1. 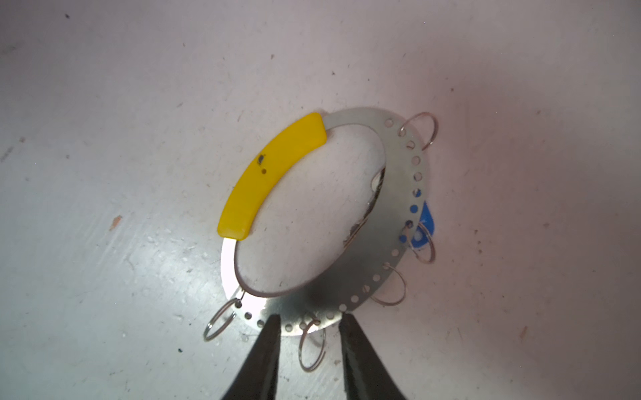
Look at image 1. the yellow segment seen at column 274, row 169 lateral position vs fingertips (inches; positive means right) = -0.7
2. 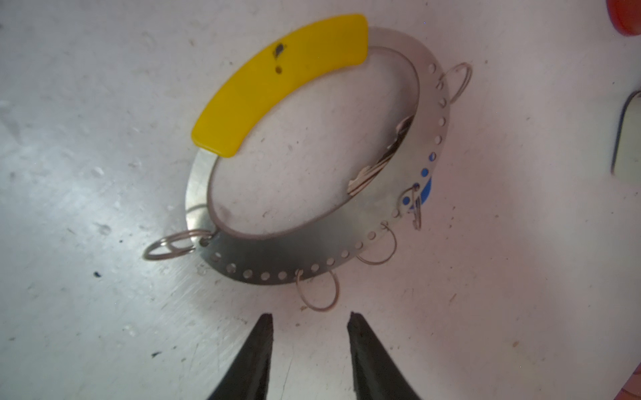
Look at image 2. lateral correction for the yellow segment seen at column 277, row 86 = left
